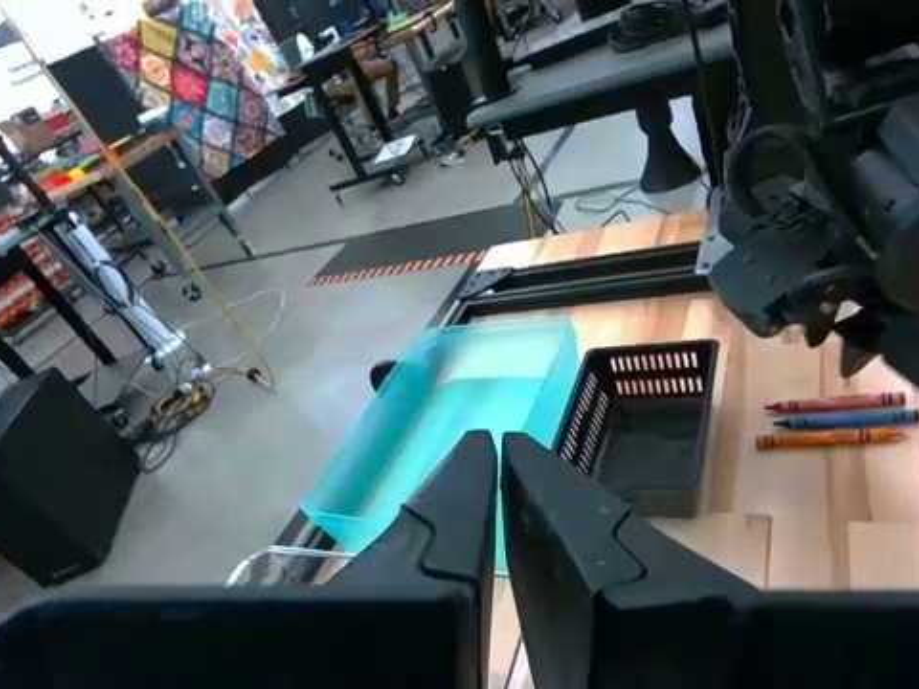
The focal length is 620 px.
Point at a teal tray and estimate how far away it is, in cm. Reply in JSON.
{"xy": [485, 376], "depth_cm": 68.5}
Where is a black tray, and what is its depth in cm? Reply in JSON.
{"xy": [634, 427], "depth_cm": 53.4}
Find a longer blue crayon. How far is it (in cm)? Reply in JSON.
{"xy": [885, 418], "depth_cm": 43.7}
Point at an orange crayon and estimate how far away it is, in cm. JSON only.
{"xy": [851, 437], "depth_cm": 43.6}
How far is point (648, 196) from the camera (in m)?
2.802
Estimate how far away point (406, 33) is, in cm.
454.1
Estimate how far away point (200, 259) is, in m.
5.001
